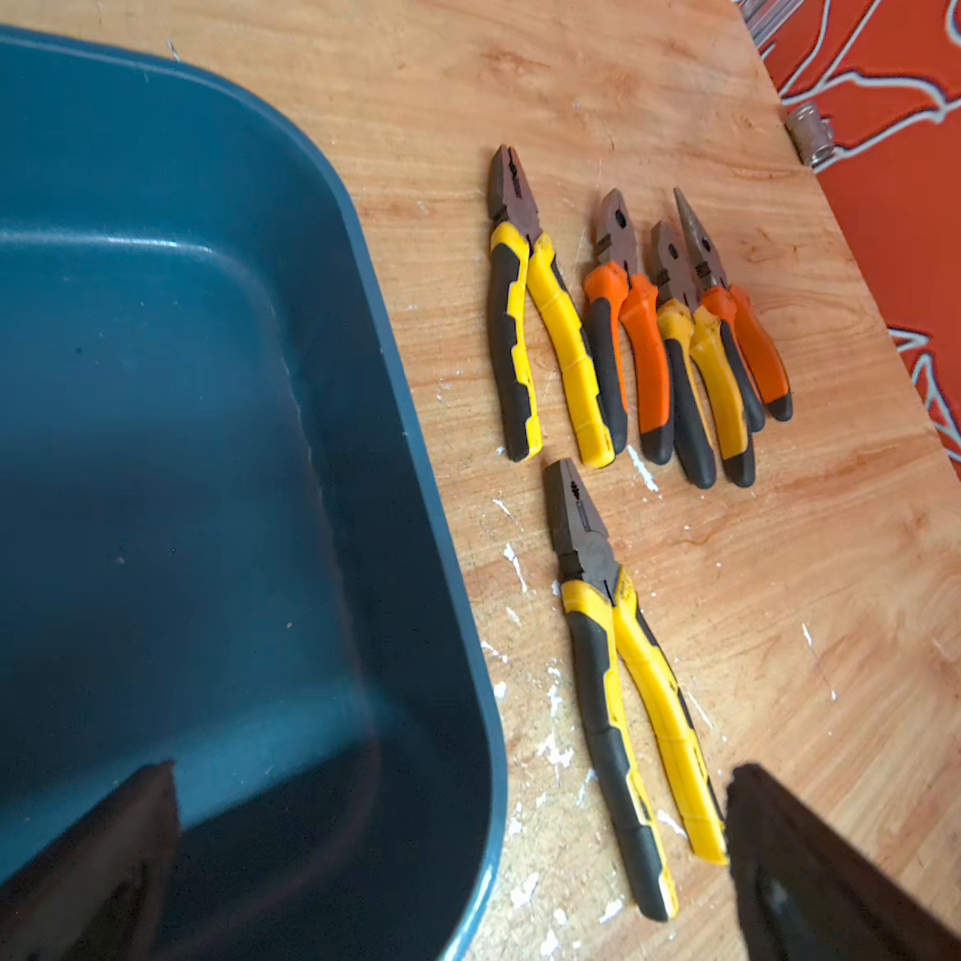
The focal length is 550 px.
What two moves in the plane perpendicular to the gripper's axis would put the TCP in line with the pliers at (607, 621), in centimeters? right 7.4cm and down 7.3cm
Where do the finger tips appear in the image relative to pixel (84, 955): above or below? above
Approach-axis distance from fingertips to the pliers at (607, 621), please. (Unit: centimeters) 12.7cm
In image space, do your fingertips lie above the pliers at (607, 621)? no
